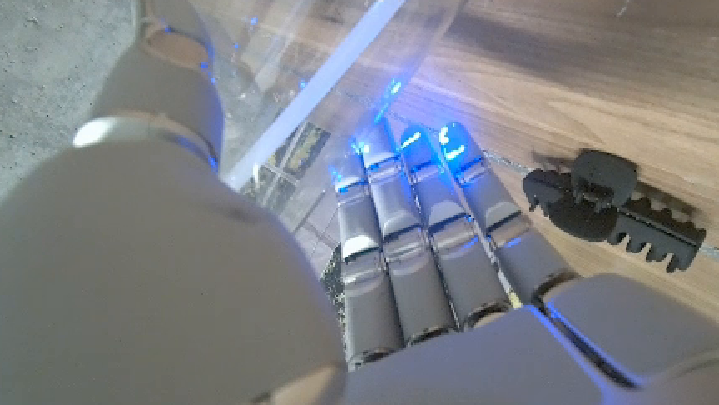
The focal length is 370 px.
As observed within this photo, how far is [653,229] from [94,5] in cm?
87.1

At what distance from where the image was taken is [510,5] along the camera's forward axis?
15.8 centimetres

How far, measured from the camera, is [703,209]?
17.2cm

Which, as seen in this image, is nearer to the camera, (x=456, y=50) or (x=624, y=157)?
(x=624, y=157)

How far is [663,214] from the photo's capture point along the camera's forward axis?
0.184 m

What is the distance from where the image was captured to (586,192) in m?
0.200

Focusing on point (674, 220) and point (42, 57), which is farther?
point (42, 57)

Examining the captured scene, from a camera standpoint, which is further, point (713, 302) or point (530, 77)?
point (713, 302)

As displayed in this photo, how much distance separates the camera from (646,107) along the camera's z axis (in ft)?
0.481

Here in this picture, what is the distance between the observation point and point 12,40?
2.334 feet

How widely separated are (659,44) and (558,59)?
0.047 m

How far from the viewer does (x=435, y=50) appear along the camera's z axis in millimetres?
236

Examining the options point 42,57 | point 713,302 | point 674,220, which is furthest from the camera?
point 42,57

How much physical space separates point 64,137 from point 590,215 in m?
0.880

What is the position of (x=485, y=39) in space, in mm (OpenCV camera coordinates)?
(65, -76, 190)

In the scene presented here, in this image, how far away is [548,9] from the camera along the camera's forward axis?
145 millimetres

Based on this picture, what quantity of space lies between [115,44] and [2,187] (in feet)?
0.987

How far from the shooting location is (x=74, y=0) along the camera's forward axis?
72.8 centimetres

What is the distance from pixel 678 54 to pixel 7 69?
0.904 metres

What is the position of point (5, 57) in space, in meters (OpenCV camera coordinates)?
(-0.547, -0.203, 0.715)

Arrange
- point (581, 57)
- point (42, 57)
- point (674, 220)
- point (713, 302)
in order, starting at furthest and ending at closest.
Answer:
point (42, 57) > point (713, 302) > point (674, 220) > point (581, 57)

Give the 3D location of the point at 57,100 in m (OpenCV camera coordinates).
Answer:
(-0.510, -0.154, 0.759)

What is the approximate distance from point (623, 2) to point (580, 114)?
0.073 m
